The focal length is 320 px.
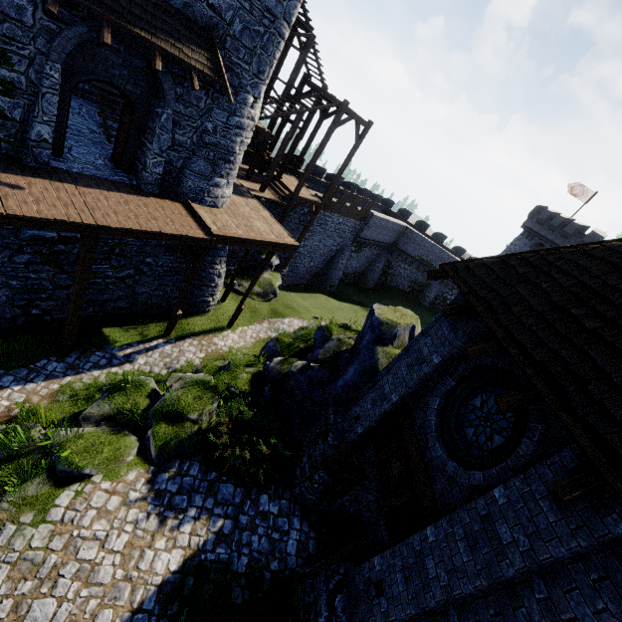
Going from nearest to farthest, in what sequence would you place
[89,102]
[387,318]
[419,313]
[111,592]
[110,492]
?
[111,592]
[110,492]
[387,318]
[89,102]
[419,313]

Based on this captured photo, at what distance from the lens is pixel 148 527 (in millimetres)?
7475

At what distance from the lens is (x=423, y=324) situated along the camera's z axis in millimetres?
35394

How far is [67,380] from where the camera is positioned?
11356mm

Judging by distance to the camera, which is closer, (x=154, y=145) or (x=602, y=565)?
(x=602, y=565)

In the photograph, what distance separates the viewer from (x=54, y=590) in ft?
20.2

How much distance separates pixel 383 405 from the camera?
8.23 metres

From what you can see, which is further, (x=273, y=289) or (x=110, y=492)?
(x=273, y=289)

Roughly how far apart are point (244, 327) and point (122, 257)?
7588 mm

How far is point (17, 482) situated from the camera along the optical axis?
7.12 metres

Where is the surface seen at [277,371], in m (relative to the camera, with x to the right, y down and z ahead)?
(-1.22, 2.21, 11.60)

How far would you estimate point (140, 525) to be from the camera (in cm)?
744

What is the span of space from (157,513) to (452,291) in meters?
41.6

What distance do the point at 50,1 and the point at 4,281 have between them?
26.8ft

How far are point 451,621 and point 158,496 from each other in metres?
6.83

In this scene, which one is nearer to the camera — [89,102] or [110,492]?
[110,492]

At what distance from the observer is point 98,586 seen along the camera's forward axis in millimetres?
6398

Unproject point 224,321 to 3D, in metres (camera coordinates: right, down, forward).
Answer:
(-4.93, 0.62, 18.20)

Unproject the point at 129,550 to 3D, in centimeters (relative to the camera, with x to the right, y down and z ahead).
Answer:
(-400, 531, 702)

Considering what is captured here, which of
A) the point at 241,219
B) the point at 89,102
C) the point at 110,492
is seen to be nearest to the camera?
the point at 110,492

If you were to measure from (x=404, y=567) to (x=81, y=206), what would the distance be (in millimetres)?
12011

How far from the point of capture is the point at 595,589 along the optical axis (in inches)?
140

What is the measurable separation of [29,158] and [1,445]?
798 centimetres
